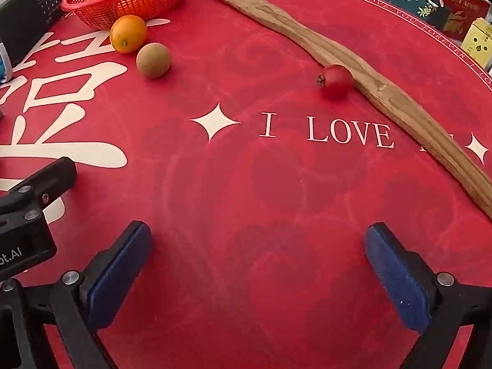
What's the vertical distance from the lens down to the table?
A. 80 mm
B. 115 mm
B
